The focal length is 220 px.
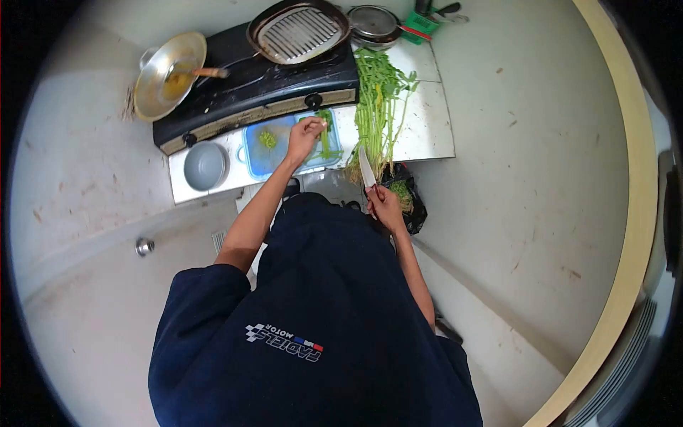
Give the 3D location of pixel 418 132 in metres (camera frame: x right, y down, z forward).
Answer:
(0.253, -0.313, 0.698)

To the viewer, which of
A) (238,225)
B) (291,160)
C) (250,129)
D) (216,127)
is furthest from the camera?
(250,129)

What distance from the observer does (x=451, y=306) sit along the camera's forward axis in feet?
2.681

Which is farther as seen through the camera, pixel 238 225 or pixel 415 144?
pixel 415 144

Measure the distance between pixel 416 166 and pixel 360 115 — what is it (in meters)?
0.597

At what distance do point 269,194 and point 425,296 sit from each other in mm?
408

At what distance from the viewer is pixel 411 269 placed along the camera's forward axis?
1.600 feet

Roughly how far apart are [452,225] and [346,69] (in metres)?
0.688

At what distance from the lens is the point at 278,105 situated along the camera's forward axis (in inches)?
22.33

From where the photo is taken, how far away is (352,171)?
2.307ft

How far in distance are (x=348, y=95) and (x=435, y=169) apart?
0.533m

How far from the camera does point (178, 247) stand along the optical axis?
674 mm

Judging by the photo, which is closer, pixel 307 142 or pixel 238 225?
pixel 238 225

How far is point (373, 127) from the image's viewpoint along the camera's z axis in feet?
2.210

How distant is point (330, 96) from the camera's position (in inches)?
22.50

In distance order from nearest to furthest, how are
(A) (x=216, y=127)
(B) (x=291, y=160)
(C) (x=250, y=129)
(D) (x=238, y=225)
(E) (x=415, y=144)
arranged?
(D) (x=238, y=225) < (B) (x=291, y=160) < (A) (x=216, y=127) < (C) (x=250, y=129) < (E) (x=415, y=144)

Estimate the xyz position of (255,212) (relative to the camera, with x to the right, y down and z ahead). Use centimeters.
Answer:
(-18.2, -1.9, 41.2)

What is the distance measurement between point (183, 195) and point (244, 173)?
0.953 feet

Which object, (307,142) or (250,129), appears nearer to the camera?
(307,142)

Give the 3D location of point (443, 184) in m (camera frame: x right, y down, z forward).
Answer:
(0.410, -0.157, 0.857)

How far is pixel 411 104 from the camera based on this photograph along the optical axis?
68.1cm

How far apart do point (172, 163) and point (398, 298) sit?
884 millimetres

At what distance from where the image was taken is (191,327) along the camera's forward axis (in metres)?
0.168
